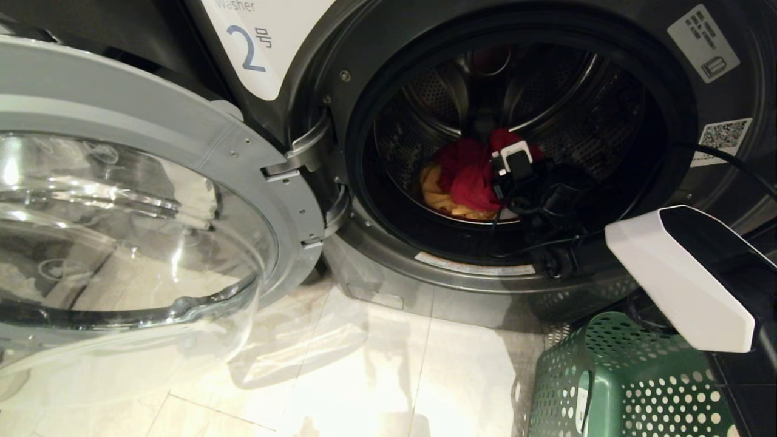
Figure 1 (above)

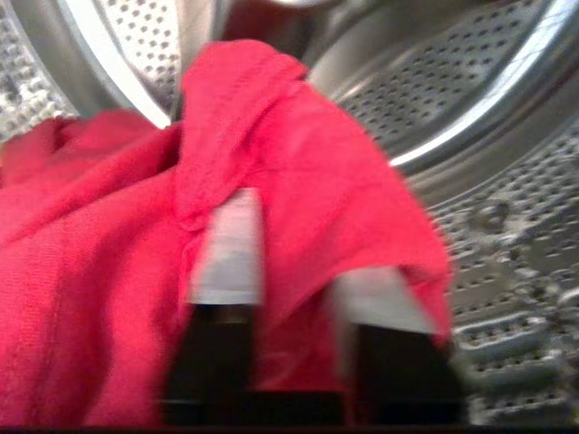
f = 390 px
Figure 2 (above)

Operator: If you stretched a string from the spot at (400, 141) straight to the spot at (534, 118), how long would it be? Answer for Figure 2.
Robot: 0.123m.
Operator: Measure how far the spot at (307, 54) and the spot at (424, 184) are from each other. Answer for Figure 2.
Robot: 0.182m.
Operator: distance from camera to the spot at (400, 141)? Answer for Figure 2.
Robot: 0.443m.
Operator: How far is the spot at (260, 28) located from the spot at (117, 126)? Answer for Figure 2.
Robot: 0.221m.
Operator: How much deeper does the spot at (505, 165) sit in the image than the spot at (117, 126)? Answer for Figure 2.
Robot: 0.141m.
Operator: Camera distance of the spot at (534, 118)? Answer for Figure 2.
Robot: 0.372m.
